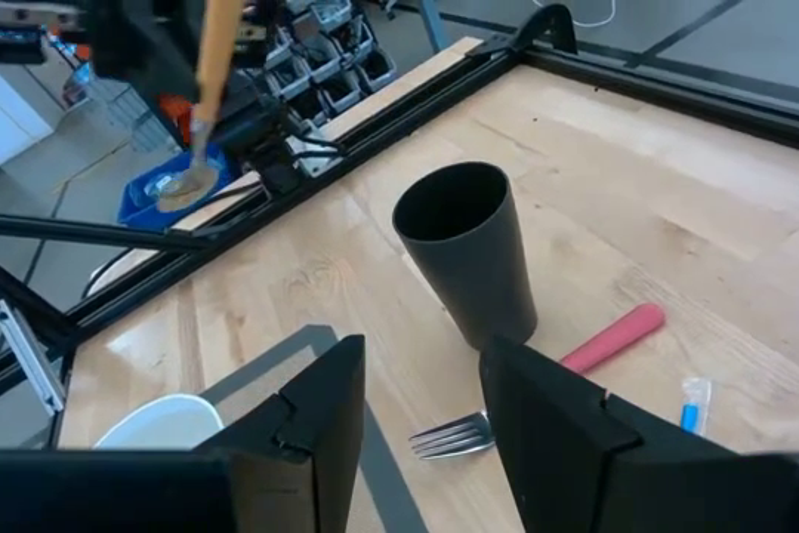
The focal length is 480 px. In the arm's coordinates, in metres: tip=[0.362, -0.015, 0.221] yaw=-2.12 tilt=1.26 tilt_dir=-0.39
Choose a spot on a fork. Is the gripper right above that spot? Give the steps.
Fork: pixel (463, 436)
Going straight down, the gripper lands: below the image
Gap right in the image ≈ -0.050 m
Gap up in the image ≈ 0.102 m
Image right, in the arm's axes = (cos(yaw), sin(yaw)) = (cos(-2.12), sin(-2.12)) = (-0.522, -0.853)
Image up, in the arm's axes = (-sin(yaw), cos(yaw)) = (0.853, -0.522)
Move = gap right · image right + gap up · image up = -0.050 · (-0.522, -0.853) + 0.102 · (0.853, -0.522) = (0.113, -0.011) m
Target = tip + move = (0.362, -0.015) + (0.113, -0.011) = (0.475, -0.026) m
Distance to move = √(0.113² + (-0.011)²) = 0.114 m
Lined up (within 0.02 m)? 0.114 ≥ 0.02, so no
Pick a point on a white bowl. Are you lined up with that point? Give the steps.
White bowl: pixel (176, 421)
Going straight down, the gripper lands: below the image
Gap right in the image ≈ -0.260 m
Gap up in the image ≈ 0.135 m
Image right, in the arm's axes = (cos(yaw), sin(yaw)) = (cos(-2.12), sin(-2.12)) = (-0.522, -0.853)
Image up, in the arm's axes = (-sin(yaw), cos(yaw)) = (0.853, -0.522)
Move = gap right · image right + gap up · image up = -0.260 · (-0.522, -0.853) + 0.135 · (0.853, -0.522) = (0.251, 0.151) m
Target = tip + move = (0.362, -0.015) + (0.251, 0.151) = (0.613, 0.136) m
Distance to move = √(0.251² + 0.151²) = 0.293 m
Lined up (within 0.02 m)? 0.293 ≥ 0.02, so no
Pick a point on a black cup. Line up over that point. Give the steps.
Black cup: pixel (480, 298)
Going straight down, the gripper lands: below the image
Gap right in the image ≈ -0.008 m
Gap up in the image ≈ 0.156 m
Image right, in the arm's axes = (cos(yaw), sin(yaw)) = (cos(-2.12), sin(-2.12)) = (-0.522, -0.853)
Image up, in the arm's axes = (-sin(yaw), cos(yaw)) = (0.853, -0.522)
Move = gap right · image right + gap up · image up = -0.008 · (-0.522, -0.853) + 0.156 · (0.853, -0.522) = (0.137, -0.075) m
Target = tip + move = (0.362, -0.015) + (0.137, -0.075) = (0.499, -0.090) m
Distance to move = √(0.137² + (-0.075)²) = 0.156 m
Lined up to begin with (within 0.02 m)? 0.156 ≥ 0.02, so no
